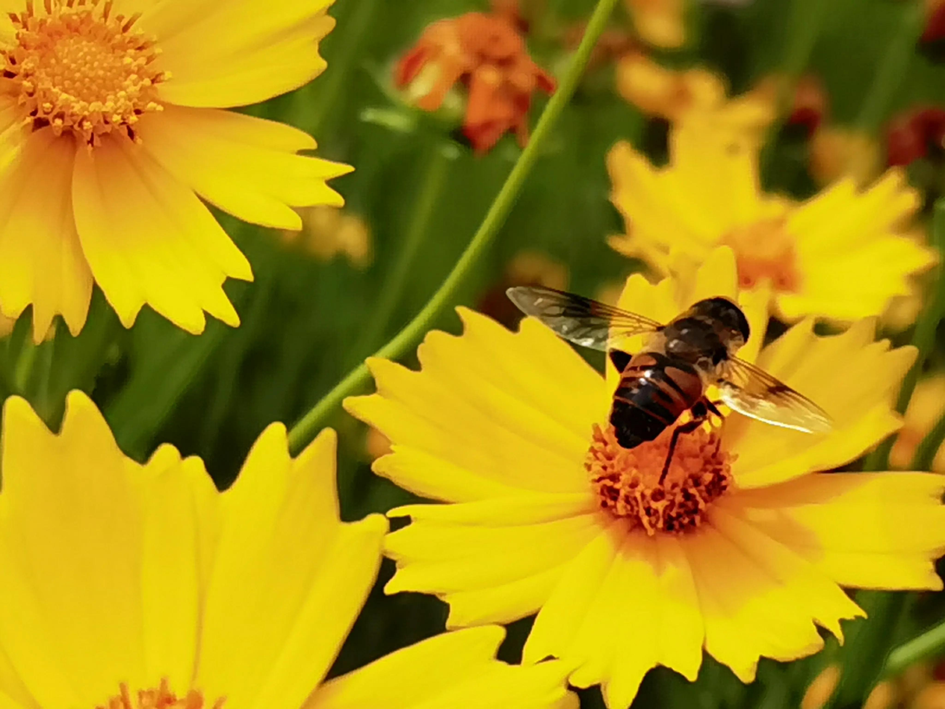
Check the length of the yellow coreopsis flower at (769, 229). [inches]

1.7 in.

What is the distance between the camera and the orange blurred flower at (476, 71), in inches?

8.7 in.

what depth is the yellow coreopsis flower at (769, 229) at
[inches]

9.8 in.

